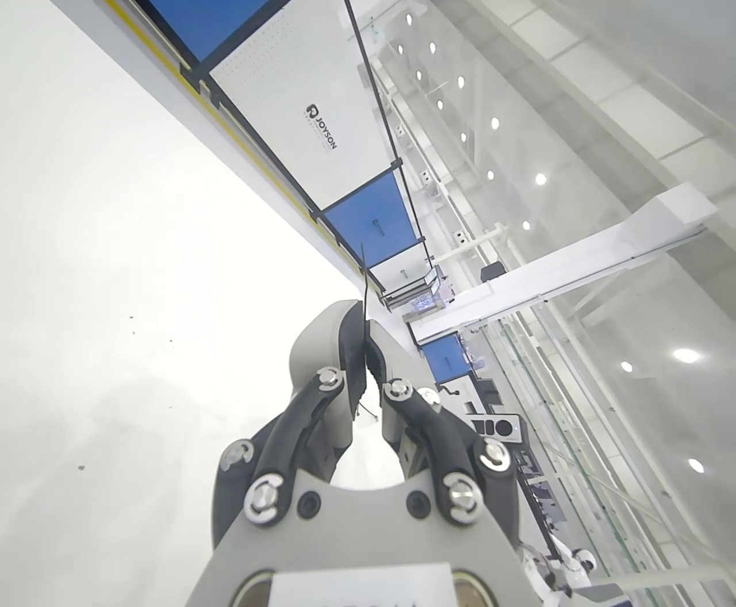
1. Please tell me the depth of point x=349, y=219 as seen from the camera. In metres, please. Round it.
2.7
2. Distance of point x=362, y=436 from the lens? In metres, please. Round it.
0.4
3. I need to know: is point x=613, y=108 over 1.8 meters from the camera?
yes
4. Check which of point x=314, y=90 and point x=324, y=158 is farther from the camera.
point x=324, y=158
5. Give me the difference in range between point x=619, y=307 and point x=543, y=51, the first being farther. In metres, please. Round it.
0.5
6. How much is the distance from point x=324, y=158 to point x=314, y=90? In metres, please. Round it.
0.5
